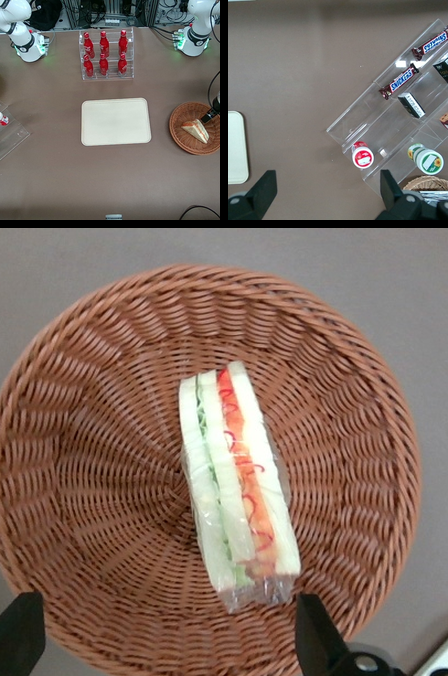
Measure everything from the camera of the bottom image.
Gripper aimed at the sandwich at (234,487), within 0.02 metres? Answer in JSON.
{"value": false}
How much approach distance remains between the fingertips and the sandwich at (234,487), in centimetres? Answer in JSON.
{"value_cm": 7.4}
